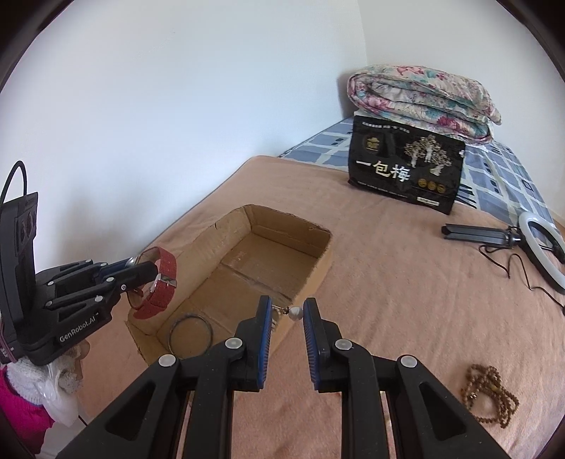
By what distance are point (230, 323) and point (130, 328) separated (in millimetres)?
134

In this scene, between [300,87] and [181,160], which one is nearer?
[181,160]

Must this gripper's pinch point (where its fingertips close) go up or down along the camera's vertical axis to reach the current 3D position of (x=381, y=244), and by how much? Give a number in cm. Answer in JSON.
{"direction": "up", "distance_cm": 3.8}

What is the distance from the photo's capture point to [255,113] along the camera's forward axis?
53.4 centimetres

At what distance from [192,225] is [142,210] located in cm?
12.3

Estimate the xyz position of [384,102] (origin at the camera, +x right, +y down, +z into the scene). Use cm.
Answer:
(44.7, -63.8, 74.4)

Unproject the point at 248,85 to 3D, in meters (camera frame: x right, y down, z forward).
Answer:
(-0.098, -0.438, 0.472)

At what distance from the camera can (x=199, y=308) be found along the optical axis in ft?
0.94

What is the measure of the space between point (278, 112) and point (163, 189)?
0.43 meters

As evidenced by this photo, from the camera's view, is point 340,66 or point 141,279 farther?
point 340,66

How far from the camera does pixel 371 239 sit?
0.33m

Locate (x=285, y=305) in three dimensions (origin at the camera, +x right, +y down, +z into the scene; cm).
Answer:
(0.1, 7.7, 26.9)

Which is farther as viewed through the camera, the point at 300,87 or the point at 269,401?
the point at 300,87

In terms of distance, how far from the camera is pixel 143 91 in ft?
0.92

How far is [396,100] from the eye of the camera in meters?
0.71

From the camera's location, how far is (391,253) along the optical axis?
1.005 ft

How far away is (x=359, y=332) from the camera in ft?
0.77

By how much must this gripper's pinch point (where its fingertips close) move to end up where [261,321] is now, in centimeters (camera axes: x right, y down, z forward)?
(-1.1, -0.3, -3.8)

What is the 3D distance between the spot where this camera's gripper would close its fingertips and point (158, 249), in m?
0.12

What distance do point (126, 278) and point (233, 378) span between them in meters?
0.14

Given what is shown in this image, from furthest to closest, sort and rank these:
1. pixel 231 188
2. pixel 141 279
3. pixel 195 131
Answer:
pixel 231 188
pixel 195 131
pixel 141 279

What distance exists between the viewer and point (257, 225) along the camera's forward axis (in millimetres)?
362

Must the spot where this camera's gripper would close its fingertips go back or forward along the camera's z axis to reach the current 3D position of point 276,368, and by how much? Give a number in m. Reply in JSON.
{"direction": "forward", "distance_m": 0.090}

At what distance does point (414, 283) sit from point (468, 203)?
32.0 centimetres

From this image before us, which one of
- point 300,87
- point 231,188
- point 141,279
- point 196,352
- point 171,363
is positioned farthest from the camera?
point 300,87

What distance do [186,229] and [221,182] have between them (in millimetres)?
181

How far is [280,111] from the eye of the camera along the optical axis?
23.86 inches
